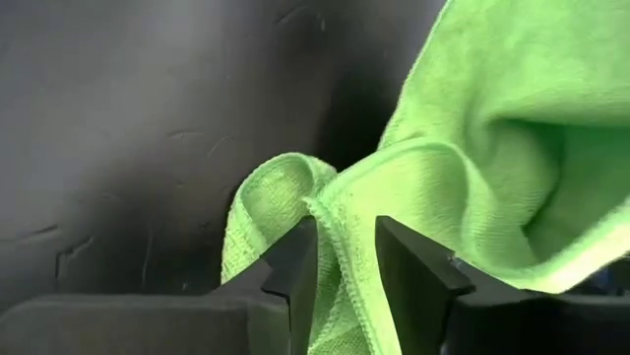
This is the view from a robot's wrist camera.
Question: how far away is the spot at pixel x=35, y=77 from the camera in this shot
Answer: 10.7 centimetres

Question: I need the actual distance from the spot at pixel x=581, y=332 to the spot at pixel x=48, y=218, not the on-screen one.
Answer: 14.0 centimetres

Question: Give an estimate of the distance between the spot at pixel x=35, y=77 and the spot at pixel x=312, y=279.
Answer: 11.4 centimetres

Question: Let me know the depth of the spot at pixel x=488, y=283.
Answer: 6.3 centimetres

